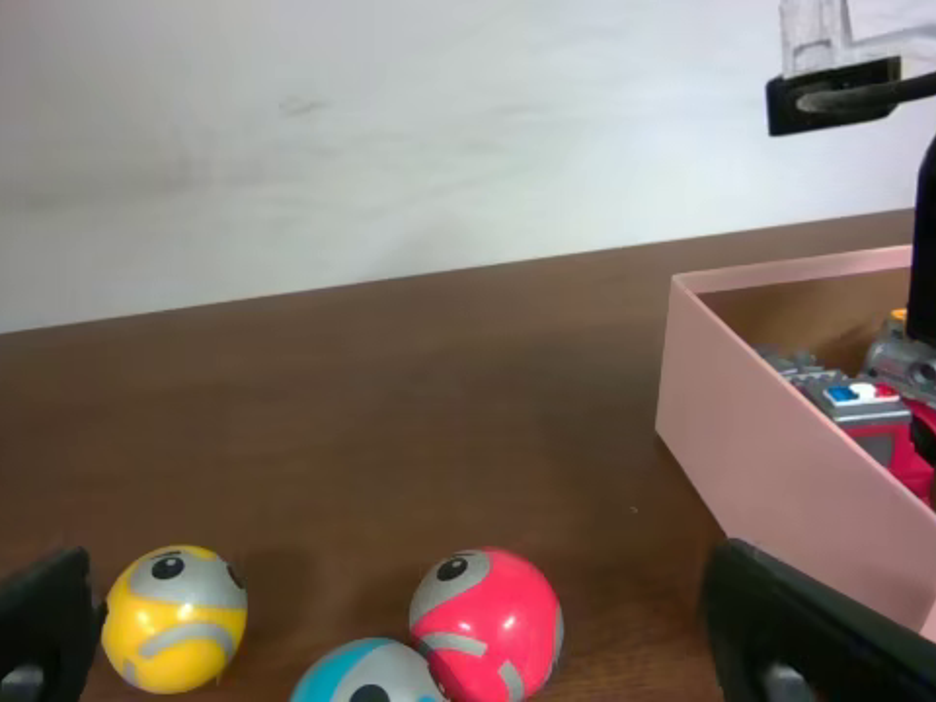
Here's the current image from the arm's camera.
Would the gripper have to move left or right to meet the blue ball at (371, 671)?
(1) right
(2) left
(2) left
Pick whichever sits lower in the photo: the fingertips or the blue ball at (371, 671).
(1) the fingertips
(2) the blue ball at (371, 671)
(2) the blue ball at (371, 671)
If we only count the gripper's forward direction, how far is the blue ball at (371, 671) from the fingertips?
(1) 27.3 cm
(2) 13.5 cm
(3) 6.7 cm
(3) 6.7 cm
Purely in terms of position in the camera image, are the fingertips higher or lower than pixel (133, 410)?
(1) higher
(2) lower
(2) lower
